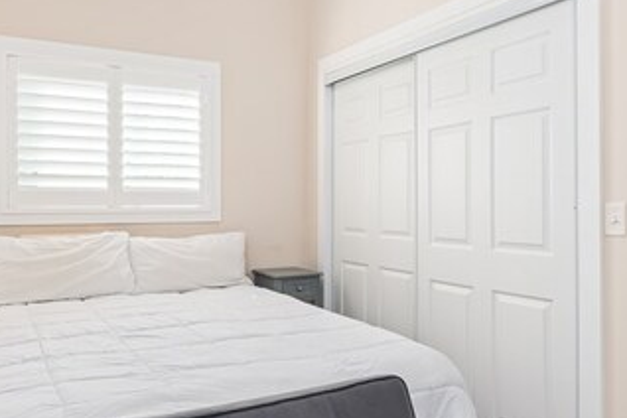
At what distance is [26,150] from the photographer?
10.4 ft

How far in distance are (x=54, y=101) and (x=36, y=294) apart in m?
1.19

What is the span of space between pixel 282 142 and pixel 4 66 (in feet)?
6.28

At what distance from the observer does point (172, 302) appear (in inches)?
113

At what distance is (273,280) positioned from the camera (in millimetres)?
3655

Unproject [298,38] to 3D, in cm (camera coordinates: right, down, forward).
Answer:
(-13, -131, 416)

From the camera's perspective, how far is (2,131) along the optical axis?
3.10 meters

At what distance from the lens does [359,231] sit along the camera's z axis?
12.1 ft

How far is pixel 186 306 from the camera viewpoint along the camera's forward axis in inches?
109

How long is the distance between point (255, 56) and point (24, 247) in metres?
2.06

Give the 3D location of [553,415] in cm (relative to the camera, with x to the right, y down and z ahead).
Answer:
(101, 87, 245)

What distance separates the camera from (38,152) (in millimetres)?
3211

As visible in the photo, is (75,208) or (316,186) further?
(316,186)

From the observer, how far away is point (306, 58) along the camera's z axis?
4.17m

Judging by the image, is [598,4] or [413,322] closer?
[598,4]

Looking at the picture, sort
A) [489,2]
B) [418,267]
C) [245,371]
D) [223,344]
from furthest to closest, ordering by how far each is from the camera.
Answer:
[418,267], [489,2], [223,344], [245,371]

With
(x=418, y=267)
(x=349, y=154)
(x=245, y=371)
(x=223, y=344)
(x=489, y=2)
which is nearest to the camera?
(x=245, y=371)

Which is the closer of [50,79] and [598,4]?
[598,4]

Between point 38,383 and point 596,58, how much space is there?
2274mm

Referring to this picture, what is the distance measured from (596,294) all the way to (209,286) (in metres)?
2.11

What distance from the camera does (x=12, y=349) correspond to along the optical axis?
1.93 metres

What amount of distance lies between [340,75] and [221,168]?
3.43ft

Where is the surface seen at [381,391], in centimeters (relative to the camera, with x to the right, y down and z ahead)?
(19, 54, 167)
